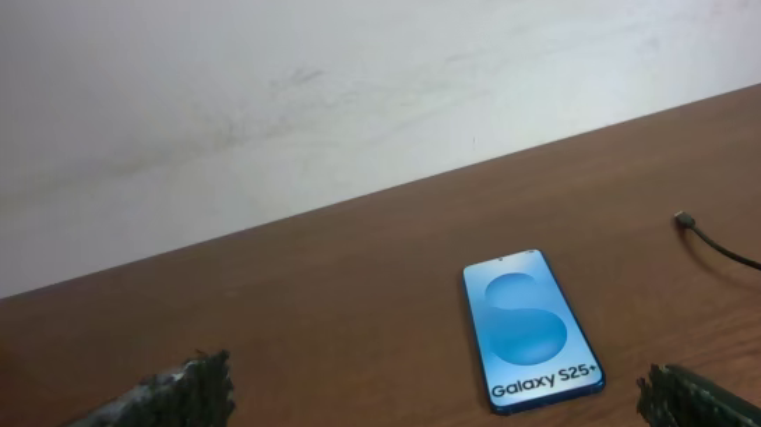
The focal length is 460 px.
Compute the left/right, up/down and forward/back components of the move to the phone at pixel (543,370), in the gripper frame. right: 65 millimeters; down: 146 millimeters; forward: 156 millimeters
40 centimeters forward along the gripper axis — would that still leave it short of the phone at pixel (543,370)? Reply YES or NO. NO
